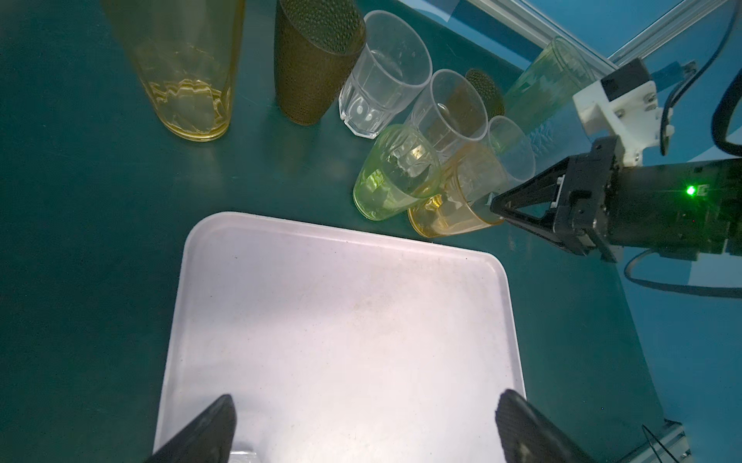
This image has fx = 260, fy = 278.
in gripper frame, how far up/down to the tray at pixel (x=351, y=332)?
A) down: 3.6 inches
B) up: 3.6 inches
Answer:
A
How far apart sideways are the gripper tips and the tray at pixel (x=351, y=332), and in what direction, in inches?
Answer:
left: 0.5 inches
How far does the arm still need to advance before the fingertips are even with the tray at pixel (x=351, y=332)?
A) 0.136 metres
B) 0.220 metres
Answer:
A
